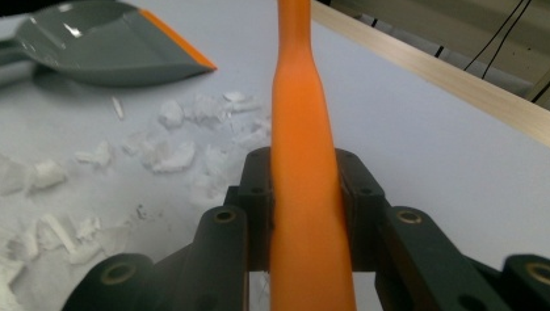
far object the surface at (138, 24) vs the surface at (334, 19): surface at (334, 19)
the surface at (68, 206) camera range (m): 0.187
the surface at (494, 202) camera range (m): 0.208
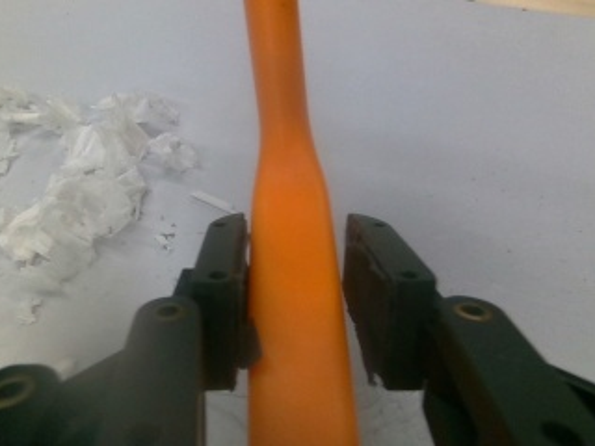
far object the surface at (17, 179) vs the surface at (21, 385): surface at (17, 179)
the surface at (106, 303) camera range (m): 0.164
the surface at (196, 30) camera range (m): 0.260
